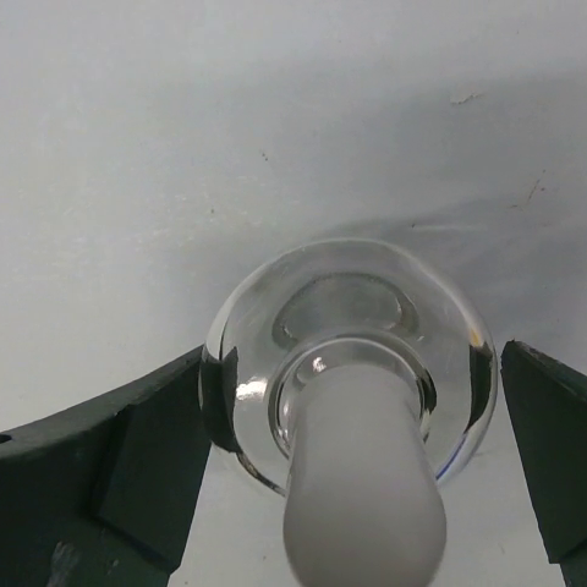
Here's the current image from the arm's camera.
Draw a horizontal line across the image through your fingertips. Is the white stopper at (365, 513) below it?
Yes.
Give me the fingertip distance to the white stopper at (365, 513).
About 7.7 cm from the white stopper at (365, 513).
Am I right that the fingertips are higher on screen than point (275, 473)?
Yes.
